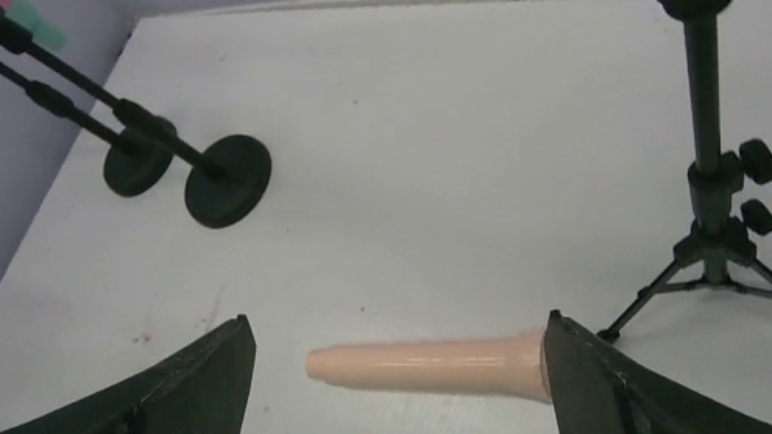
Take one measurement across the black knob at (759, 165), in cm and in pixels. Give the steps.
Real size ≈ 2.1 cm
Opposite edges: (747, 140), (767, 181)
Size in the image = √((767 − 747)² + (181 − 140)²) = 46 px
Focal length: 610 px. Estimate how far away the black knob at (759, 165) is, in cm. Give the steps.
Depth = focal length × real size ÷ size in the image = 610 × 2.1 ÷ 46 = 27.8 cm
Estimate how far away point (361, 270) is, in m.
0.551
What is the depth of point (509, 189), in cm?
51.8
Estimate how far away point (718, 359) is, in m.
0.400
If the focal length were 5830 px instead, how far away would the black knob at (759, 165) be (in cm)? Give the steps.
Depth = focal length × real size ÷ size in the image = 5830 × 2.1 ÷ 46 = 266.2 cm
